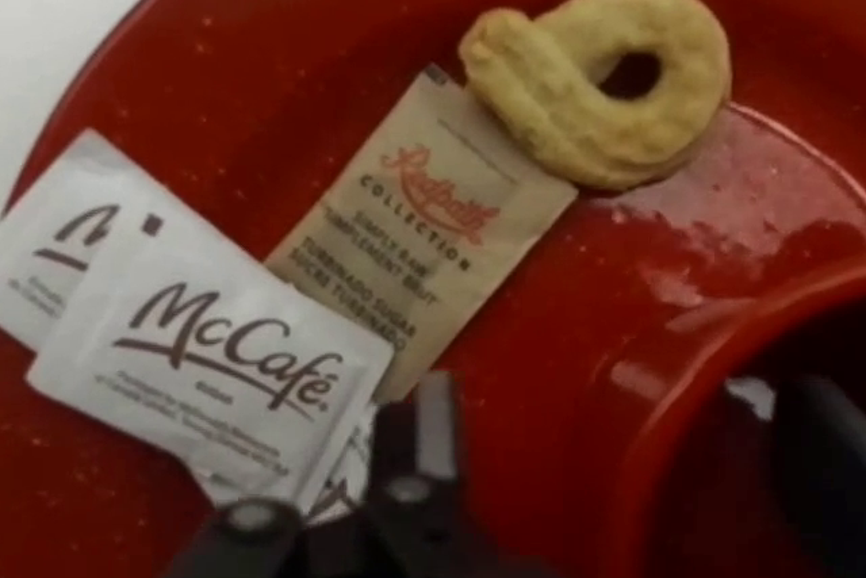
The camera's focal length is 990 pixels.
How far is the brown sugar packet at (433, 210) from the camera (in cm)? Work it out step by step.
True size ≈ 5.3 cm
Edges: (345, 314), (502, 130)
Apparent size = √((502 - 345)² + (314 - 130)²) = 242 px
Depth = focal length × true size / apparent size = 990 × 5.3 / 242 = 21.7 cm
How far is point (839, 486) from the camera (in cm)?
14.9
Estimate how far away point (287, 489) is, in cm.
22.1
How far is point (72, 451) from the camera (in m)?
0.212
